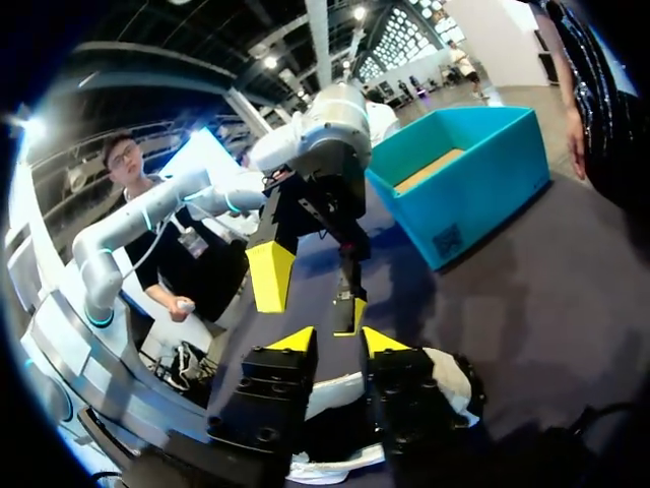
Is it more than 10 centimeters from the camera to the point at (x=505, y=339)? yep
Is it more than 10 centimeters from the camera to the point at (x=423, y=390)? nope
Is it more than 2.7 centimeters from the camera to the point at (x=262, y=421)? yep
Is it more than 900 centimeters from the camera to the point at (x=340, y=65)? nope
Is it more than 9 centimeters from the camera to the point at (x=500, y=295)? yep
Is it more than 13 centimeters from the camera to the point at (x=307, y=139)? yep
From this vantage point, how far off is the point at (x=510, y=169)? ~22.2 centimeters
